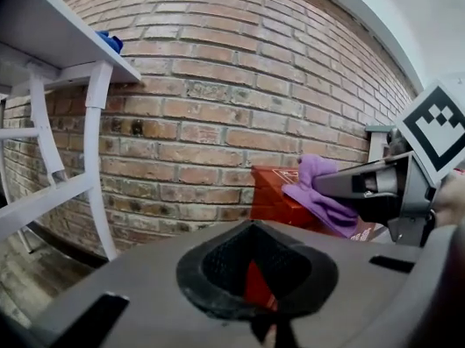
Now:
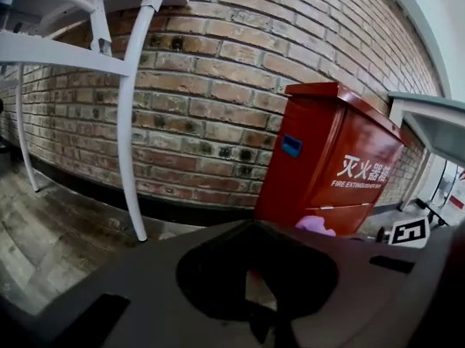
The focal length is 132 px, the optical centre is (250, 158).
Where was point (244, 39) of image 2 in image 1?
[203, 116]
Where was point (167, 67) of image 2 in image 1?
[131, 154]
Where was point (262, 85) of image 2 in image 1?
[229, 163]
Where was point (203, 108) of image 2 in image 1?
[174, 193]
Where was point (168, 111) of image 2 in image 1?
[140, 197]
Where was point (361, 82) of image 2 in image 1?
[334, 129]
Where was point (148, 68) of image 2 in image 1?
[115, 155]
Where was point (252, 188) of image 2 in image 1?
hidden
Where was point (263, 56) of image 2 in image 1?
[225, 132]
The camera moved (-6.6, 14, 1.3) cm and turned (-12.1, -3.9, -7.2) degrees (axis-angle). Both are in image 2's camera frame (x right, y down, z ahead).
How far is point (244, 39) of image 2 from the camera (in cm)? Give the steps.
Same point in image 1: (203, 116)
Lens distortion: too large to triangulate
Depth ~ 29.2 cm
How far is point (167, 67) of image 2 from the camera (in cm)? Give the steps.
Same point in image 1: (131, 154)
Lens distortion: too large to triangulate
Depth ~ 28.6 cm
